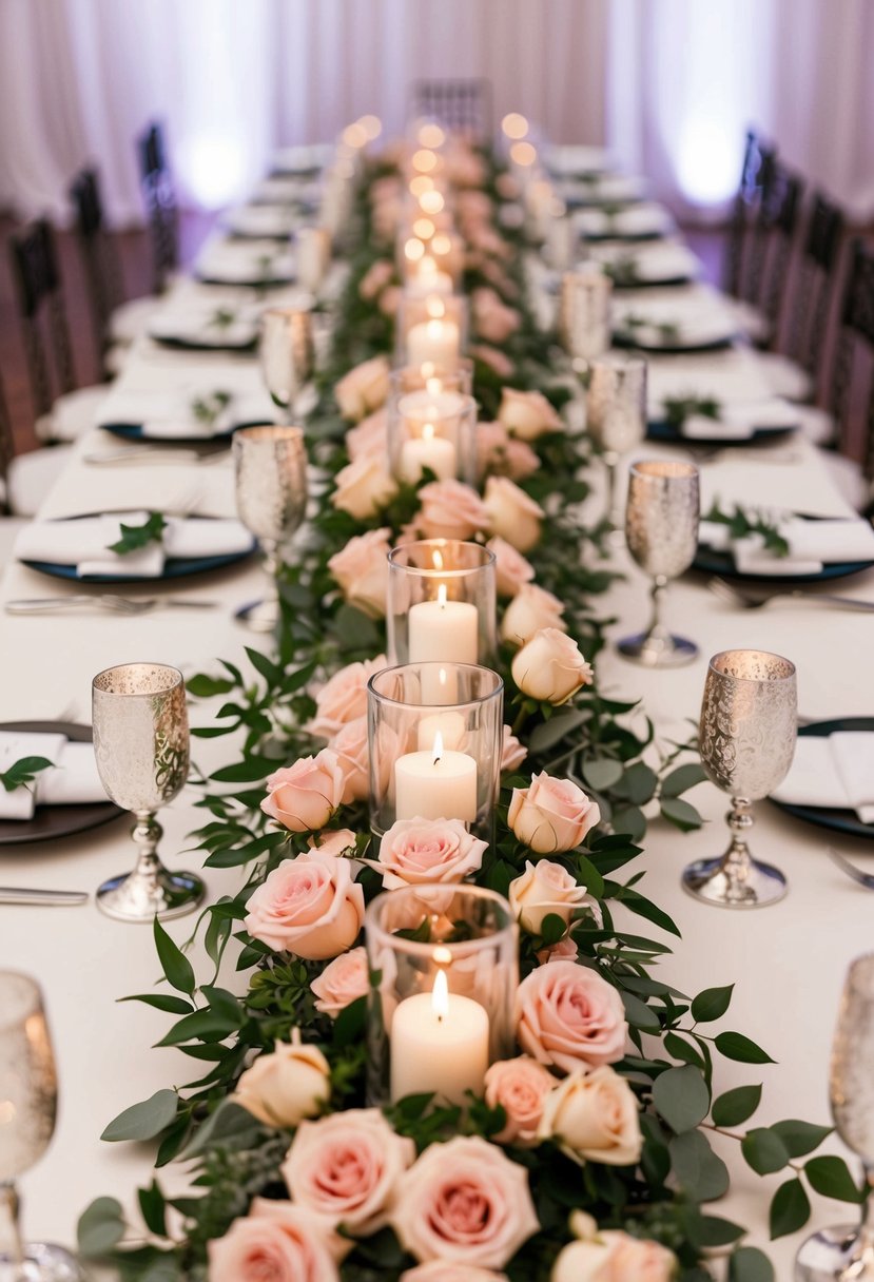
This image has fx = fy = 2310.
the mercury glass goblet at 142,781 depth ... 5.5 feet
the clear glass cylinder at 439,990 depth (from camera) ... 4.2 feet
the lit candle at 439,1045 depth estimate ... 4.3 feet
